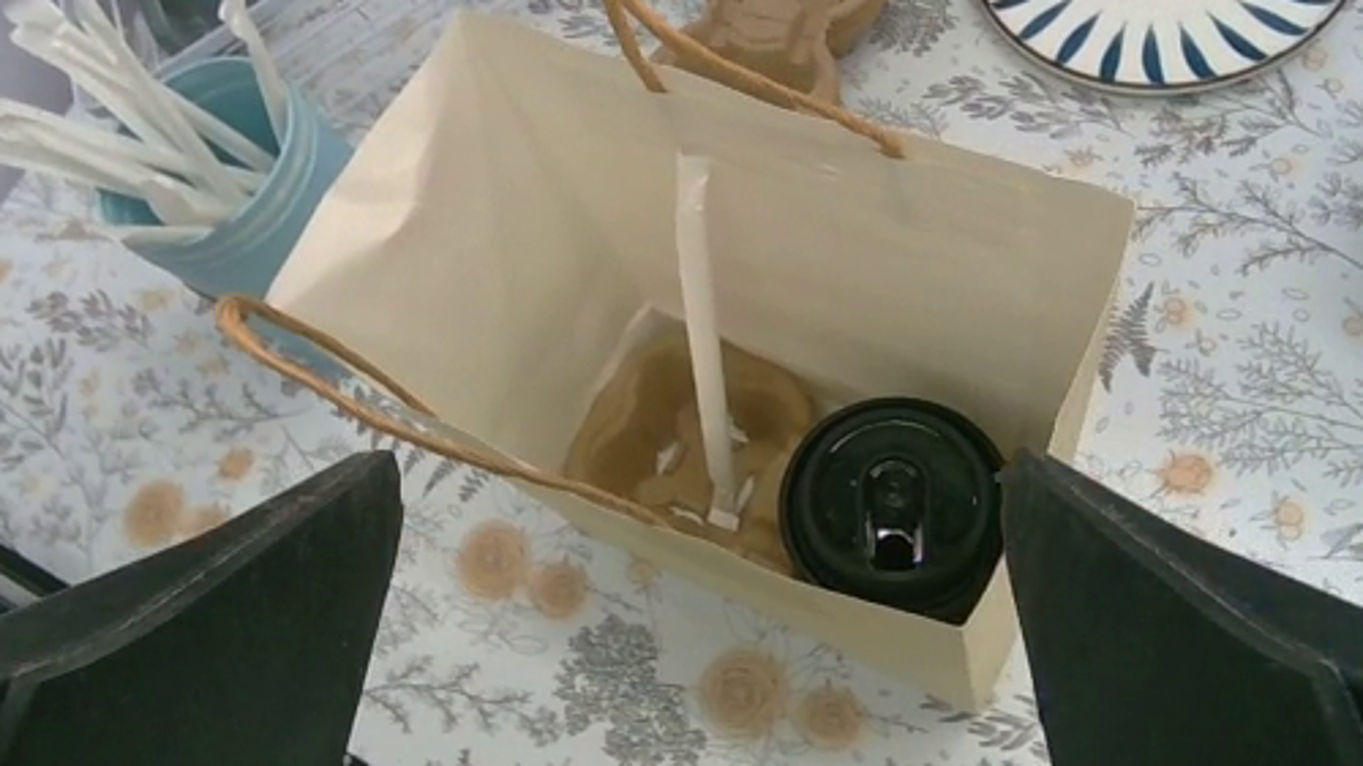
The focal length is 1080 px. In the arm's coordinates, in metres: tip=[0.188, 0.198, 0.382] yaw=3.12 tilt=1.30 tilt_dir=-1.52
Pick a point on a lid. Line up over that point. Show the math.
Lid: pixel (890, 500)
Spot straight below the gripper: (913, 715)
Offset right in the image ~ 0.006 m, after correcting for the viewing angle (in raw pixels, the point is left of the landing spot)
Offset up in the image ~ 0.068 m
Image right, in the arm's axes = (cos(yaw), sin(yaw)) = (cos(3.12), sin(3.12)) = (-1.000, 0.022)
Image up, in the arm's axes = (-sin(yaw), cos(yaw)) = (-0.022, -1.000)
Move = offset right * image right + offset up * image up = 0.006 * (-1.000, 0.022) + 0.068 * (-0.022, -1.000) = (-0.007, -0.068) m
New position = tip + move = (0.188, 0.198) + (-0.007, -0.068) = (0.181, 0.130) m
Distance to move = sqrt((-0.007)**2 + (-0.068)**2) = 0.068 m
Lined up to begin with (within 0.02 m)? 0.068 >= 0.02, so no
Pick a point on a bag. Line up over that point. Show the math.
Bag: pixel (478, 263)
Spot straight below the gripper: (913, 715)
Offset right in the image ~ -0.126 m
Offset up in the image ~ 0.138 m
Image right, in the arm's axes = (cos(yaw), sin(yaw)) = (cos(3.12), sin(3.12)) = (-1.000, 0.022)
Image up, in the arm's axes = (-sin(yaw), cos(yaw)) = (-0.022, -1.000)
Move = offset right * image right + offset up * image up = -0.126 * (-1.000, 0.022) + 0.138 * (-0.022, -1.000) = (0.123, -0.141) m
New position = tip + move = (0.188, 0.198) + (0.123, -0.141) = (0.311, 0.057) m
Distance to move = sqrt(0.123**2 + (-0.141)**2) = 0.187 m
Lined up to begin with (within 0.02 m)? 0.187 >= 0.02, so no
